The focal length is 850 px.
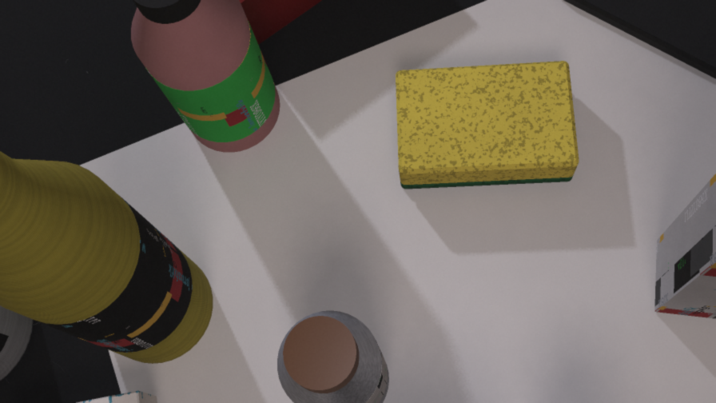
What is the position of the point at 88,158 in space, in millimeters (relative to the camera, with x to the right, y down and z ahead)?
(-154, -24, 484)

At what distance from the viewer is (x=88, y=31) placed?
51.1 cm

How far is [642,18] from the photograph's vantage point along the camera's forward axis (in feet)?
1.54

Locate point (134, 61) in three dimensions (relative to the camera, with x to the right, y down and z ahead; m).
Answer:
(-0.132, -0.083, 0.502)

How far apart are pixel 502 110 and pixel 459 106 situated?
0.02 meters

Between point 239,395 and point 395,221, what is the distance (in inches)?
4.78

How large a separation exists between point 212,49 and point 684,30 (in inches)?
10.20

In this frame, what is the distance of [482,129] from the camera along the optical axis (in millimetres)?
438

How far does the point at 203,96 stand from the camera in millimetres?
408

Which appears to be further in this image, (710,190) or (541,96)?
(541,96)

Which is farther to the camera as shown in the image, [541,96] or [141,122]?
[141,122]

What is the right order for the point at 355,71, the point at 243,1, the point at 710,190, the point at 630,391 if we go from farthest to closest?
the point at 355,71 > the point at 243,1 > the point at 630,391 > the point at 710,190

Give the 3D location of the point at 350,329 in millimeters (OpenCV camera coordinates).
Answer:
(-3, 54, 362)

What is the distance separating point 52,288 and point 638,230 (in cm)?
29.0

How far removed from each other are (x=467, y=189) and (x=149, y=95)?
0.629 ft

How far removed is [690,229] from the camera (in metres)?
0.37

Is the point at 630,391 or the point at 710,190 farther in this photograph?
the point at 630,391

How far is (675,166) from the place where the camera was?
44.9cm

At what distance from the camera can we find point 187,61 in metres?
0.38

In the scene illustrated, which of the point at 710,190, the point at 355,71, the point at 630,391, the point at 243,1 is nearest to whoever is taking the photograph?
the point at 710,190

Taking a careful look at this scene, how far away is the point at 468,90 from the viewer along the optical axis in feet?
1.46

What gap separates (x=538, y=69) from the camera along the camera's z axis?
1.462 ft

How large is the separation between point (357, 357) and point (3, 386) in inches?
8.44
